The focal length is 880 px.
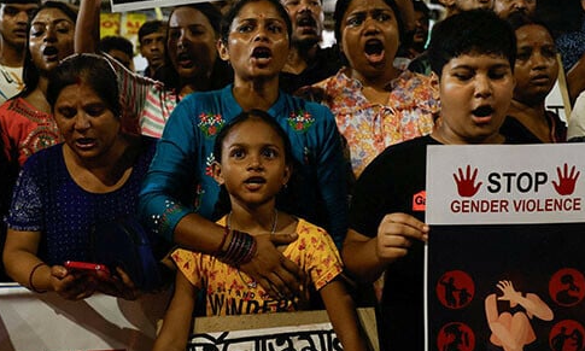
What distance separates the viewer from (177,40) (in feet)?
15.4

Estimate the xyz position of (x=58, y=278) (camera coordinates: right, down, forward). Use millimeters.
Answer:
(-839, 367, 3146)

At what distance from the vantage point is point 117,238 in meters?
3.08

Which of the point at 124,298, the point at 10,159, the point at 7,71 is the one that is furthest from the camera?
the point at 7,71

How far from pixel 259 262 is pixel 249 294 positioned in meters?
0.19

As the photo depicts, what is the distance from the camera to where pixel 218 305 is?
10.5 ft

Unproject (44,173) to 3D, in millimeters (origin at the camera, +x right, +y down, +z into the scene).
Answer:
(-988, -10, 3477)

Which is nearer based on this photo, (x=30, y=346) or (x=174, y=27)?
(x=30, y=346)

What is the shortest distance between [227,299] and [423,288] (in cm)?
73

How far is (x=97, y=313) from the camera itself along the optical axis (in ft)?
11.4

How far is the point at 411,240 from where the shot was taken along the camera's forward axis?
275 centimetres

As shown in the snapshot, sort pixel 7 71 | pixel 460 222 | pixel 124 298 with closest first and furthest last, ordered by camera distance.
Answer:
pixel 460 222 → pixel 124 298 → pixel 7 71

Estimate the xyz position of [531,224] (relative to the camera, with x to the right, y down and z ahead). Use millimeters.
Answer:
(755, 156, 2795)

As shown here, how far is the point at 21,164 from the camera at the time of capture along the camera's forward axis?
412cm

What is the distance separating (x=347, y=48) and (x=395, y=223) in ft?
5.13

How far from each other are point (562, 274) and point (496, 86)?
2.10 ft

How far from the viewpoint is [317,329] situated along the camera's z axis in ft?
10.4

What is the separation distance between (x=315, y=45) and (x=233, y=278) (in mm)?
2165

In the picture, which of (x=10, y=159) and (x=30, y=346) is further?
(x=10, y=159)

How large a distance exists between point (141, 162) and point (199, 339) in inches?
33.3

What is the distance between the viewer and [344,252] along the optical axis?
301 cm

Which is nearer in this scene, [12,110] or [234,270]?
[234,270]

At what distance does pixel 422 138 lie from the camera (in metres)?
3.03
